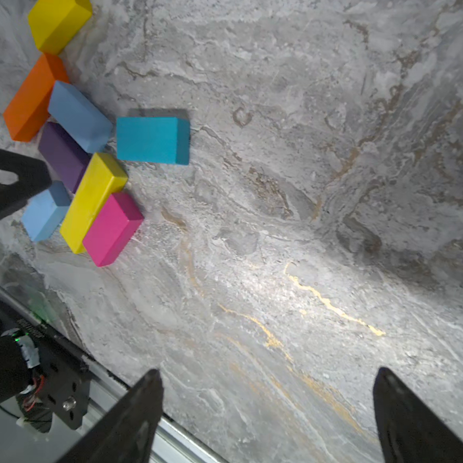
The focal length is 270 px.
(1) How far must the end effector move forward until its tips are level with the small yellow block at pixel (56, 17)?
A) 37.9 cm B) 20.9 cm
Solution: B)
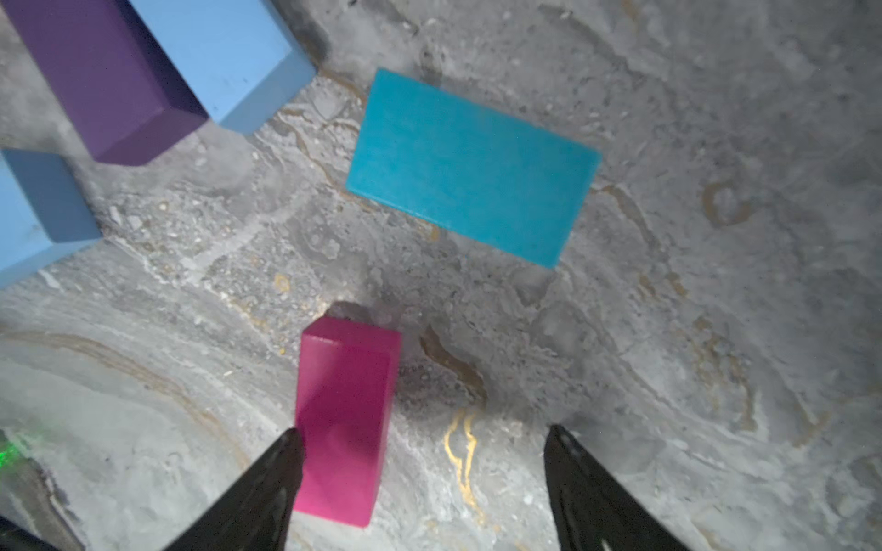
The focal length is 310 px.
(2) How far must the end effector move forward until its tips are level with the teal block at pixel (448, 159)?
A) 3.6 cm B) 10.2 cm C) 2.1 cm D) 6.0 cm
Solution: C)
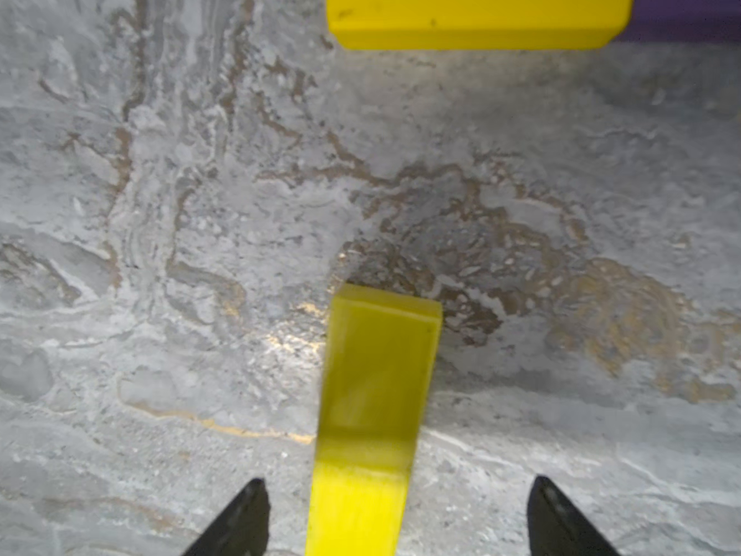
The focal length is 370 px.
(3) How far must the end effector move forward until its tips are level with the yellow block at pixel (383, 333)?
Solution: 1.9 cm.
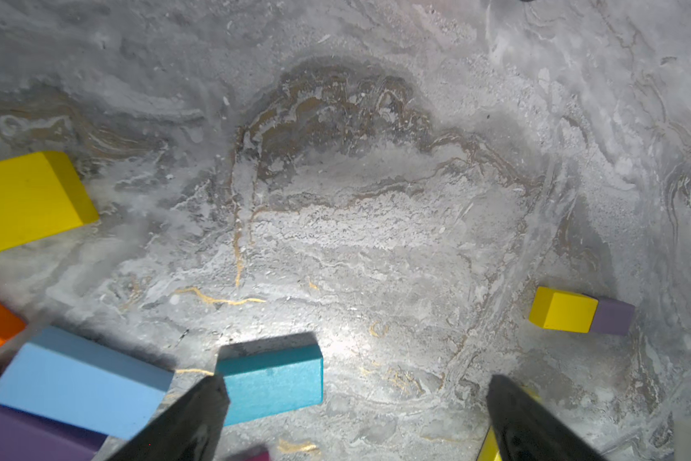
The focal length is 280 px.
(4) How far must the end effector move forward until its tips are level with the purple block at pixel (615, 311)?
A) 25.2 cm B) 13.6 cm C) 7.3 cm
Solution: B)
